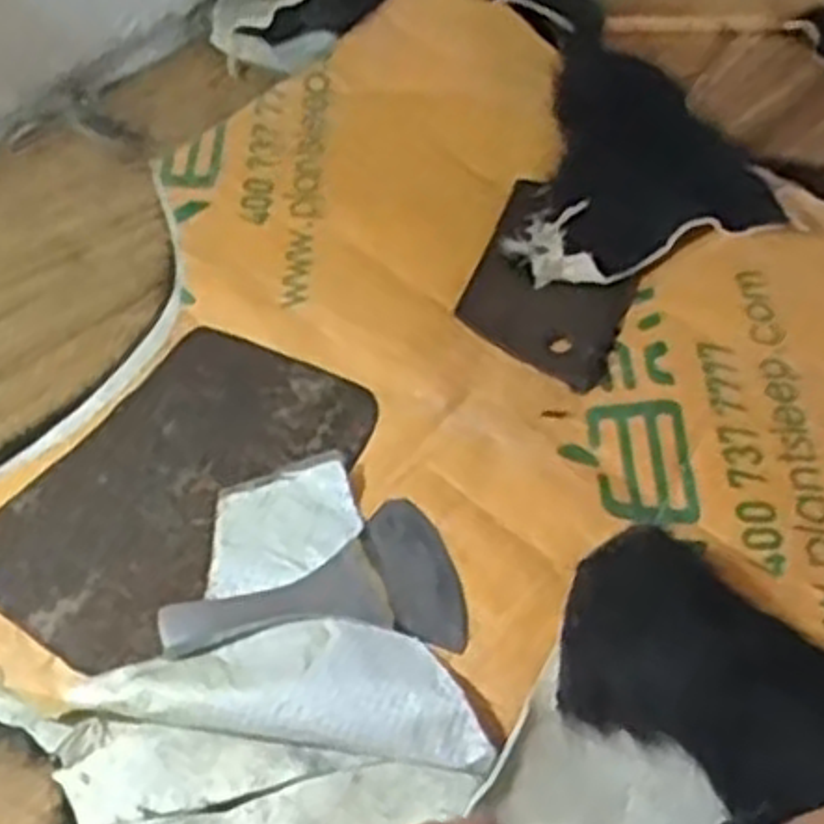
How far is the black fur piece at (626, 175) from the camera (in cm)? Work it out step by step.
Endpoints: (523, 218), (788, 218)
Real size ≈ 16.8 cm
Size in pixels = 788 - 523 = 265 px
Focal length ≈ 1150 px
Distance from the camera = focal length · real size / size in pixels = 1150 · 16.8 / 265 = 72.9 cm
